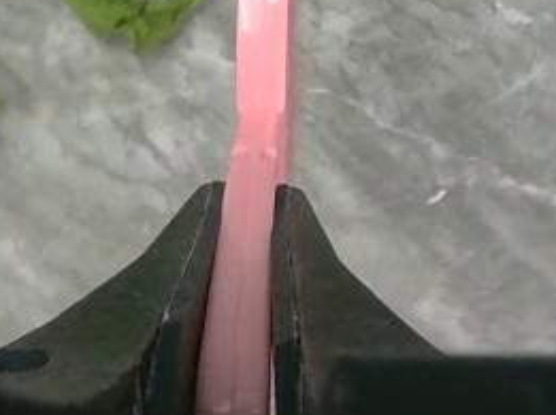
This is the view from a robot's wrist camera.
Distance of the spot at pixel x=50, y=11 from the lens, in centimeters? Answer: 32.4 cm.
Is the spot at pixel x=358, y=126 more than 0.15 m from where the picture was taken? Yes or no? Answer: Yes.
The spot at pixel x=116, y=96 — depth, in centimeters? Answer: 33.7 cm.
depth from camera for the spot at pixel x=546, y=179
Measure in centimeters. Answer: 37.6 cm.
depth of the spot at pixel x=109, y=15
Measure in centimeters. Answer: 31.7 cm.
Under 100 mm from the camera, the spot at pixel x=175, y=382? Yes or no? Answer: Yes.
